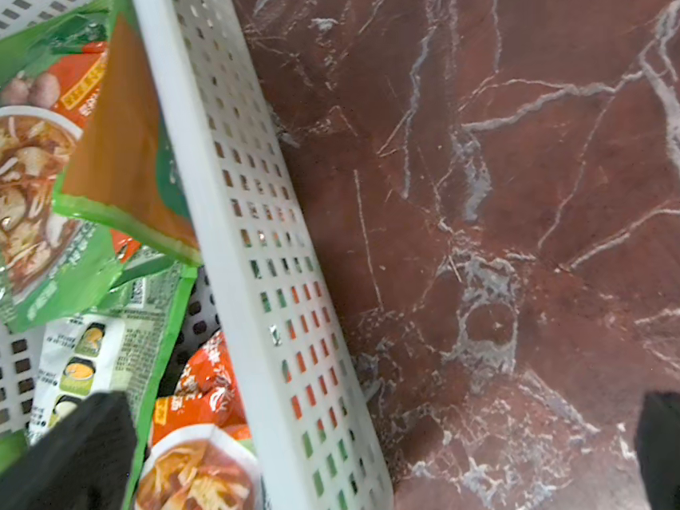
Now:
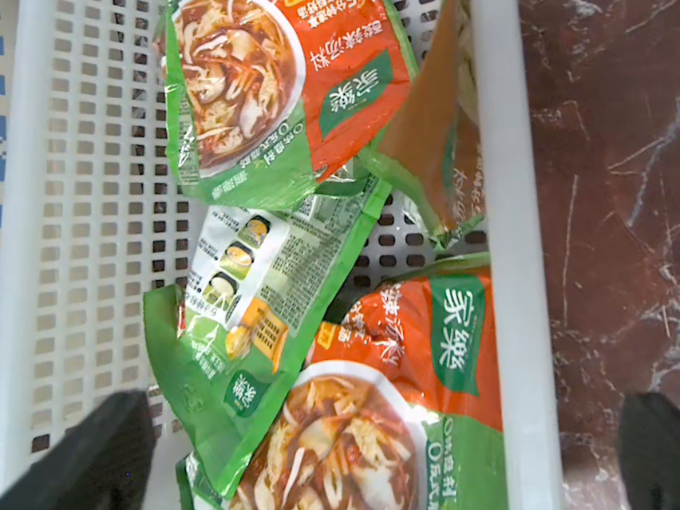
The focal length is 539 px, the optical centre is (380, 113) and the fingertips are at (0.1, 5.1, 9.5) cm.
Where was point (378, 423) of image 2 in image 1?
[216, 474]
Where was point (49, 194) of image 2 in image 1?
out of view
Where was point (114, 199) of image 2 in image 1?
out of view
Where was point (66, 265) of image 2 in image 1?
out of view
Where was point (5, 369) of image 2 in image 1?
out of view
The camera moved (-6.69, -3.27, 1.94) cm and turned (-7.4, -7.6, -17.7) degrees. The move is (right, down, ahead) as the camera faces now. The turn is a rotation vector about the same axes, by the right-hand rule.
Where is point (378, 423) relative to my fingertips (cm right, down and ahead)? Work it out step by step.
Same point in image 1: (216, 474)
Lens distortion: small
With the camera's turn undone = (216, 474) rotated by (7.4, 7.6, 17.7) degrees = (218, 322)
Disparity in x = 218 − 378 = -160 px
Pixels from centre = 218 − 380 = -162 px
Depth = (focal length × move right − pixels from centre × move ahead) ÷ disparity = (539 × (-6.69) − (-162) × 1.94) ÷ (-160) = (-3605.91 − (-314.28)) ÷ (-160) = -3291.63 ÷ (-160) = 20.6 cm
Right of the camera ≈ -0.1 cm
Down from the camera ≈ 11.1 cm
From the fingertips = (right, down, depth) − fingertips = (-0.1, 11.1, 20.6) − (0.1, 5.1, 9.5) = (-0.2, 6.0, 11.1) cm
Between the fingers? no
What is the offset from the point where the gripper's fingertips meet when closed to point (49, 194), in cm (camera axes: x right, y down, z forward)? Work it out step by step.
Same point in image 1: out of view, so can't triangulate
Estimated depth ≈ 27.8 cm
Right of the camera ≈ -17.1 cm
Down from the camera ≈ 3.9 cm
From the fingertips = (right, down, depth) − fingertips = (-17.1, 3.9, 27.8) − (0.1, 5.1, 9.5) = (-17.2, -1.2, 18.3) cm
Between the fingers? no
